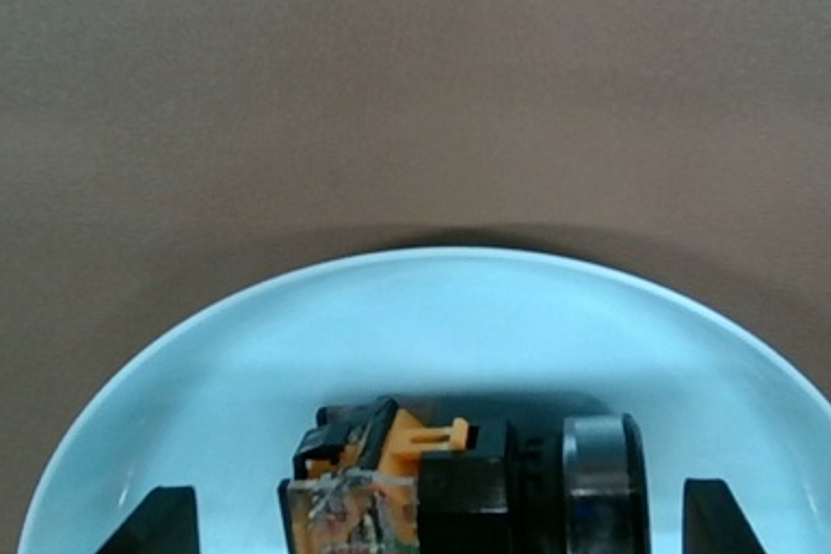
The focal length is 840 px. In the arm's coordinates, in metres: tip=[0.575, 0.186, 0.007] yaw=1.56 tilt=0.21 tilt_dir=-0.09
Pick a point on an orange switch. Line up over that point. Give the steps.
Orange switch: at (451, 524)
Where the gripper would land: (445, 501)
Gap right in the picture ≈ 0.002 m
Gap up in the picture ≈ 0.007 m (measured parallel to the ground, though from here the point appears below the landing spot)
Picture right, in the arm's axes = (cos(yaw), sin(yaw)) = (cos(1.56), sin(1.56)) = (0.011, 1.000)
Picture up, in the arm's axes = (-sin(yaw), cos(yaw)) = (-1.000, 0.011)
Move = gap right × picture right + gap up × picture up = 0.002 × (0.011, 1.000) + 0.007 × (-1.000, 0.011) = (-0.007, 0.002) m
New position = tip + move = (0.575, 0.186) + (-0.007, 0.002) = (0.568, 0.188) m
Distance to move = √((-0.007)² + 0.002²) = 0.007 m
Lined up already (within 0.02 m)? 0.007 < 0.02, so yes
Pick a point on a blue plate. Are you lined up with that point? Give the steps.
Blue plate: at (234, 373)
Where the gripper would land: (445, 501)
Gap right in the picture ≈ -0.044 m
Gap up in the picture ≈ 0.022 m
Picture right, in the arm's axes = (cos(yaw), sin(yaw)) = (cos(1.56), sin(1.56)) = (0.011, 1.000)
Picture up, in the arm's axes = (-sin(yaw), cos(yaw)) = (-1.000, 0.011)
Move = gap right × picture right + gap up × picture up = -0.044 × (0.011, 1.000) + 0.022 × (-1.000, 0.011) = (-0.022, -0.044) m
New position = tip + move = (0.575, 0.186) + (-0.022, -0.044) = (0.553, 0.142) m
Distance to move = √((-0.022)² + (-0.044)²) = 0.049 m
Lined up (within 0.02 m)? 0.049 ≥ 0.02, so no
